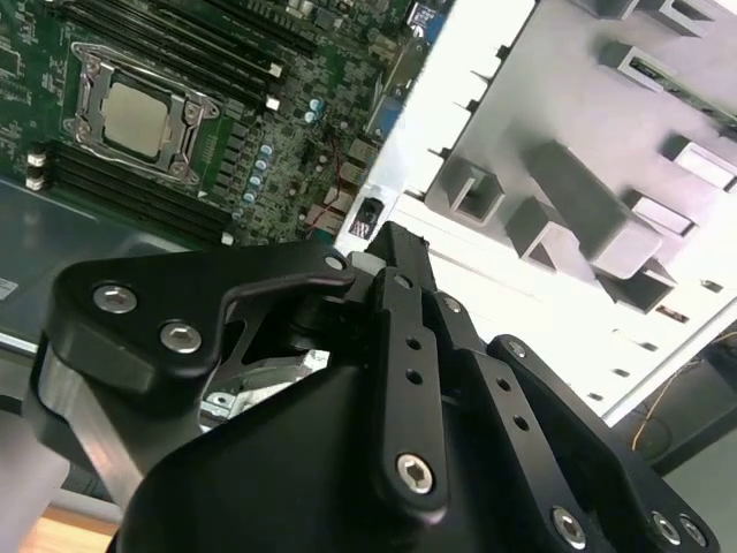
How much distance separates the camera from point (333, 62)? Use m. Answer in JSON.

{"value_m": 0.305}

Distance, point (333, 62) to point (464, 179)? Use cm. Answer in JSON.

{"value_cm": 12.0}

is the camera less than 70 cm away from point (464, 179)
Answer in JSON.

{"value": true}

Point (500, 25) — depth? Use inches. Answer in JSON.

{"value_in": 12.0}

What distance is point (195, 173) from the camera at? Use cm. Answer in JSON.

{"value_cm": 34.9}

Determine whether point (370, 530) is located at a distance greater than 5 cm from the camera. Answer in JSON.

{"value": true}

